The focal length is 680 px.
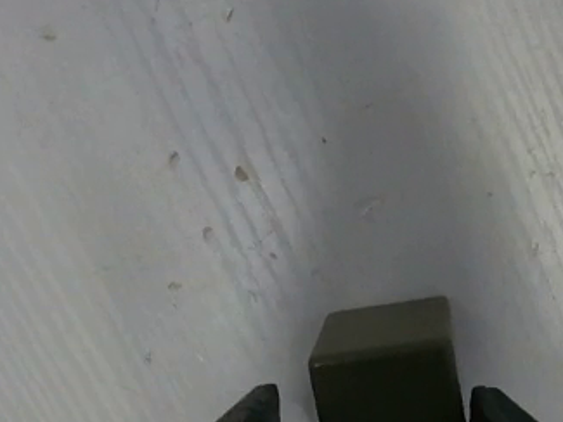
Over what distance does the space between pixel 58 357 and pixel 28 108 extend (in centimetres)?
5.7

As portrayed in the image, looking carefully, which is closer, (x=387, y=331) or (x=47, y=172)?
(x=387, y=331)

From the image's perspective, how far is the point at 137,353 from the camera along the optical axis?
0.536 feet

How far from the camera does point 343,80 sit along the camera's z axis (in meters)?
0.139

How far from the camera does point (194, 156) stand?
15.0 centimetres

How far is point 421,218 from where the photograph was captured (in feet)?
0.463

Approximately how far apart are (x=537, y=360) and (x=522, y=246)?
0.027m

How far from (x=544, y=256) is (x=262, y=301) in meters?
0.062

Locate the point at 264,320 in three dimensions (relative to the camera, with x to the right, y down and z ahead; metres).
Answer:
(-0.004, 0.025, 0.154)

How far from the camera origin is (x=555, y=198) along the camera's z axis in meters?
0.134

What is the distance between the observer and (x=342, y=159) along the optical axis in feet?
0.468

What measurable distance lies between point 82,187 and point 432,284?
7.9cm

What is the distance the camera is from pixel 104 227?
158 millimetres

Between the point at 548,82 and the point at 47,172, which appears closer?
the point at 548,82

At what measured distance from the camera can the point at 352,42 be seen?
0.137 m

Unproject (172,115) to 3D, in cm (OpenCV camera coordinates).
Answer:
(-2.2, -1.9, 14.9)

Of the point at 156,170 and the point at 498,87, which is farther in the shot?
the point at 156,170

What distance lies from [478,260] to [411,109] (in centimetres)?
3.4

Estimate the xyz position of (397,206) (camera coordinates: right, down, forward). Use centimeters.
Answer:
(2.4, -0.1, 14.2)

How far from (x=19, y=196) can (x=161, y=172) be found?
0.033 m

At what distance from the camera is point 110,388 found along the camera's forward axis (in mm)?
167
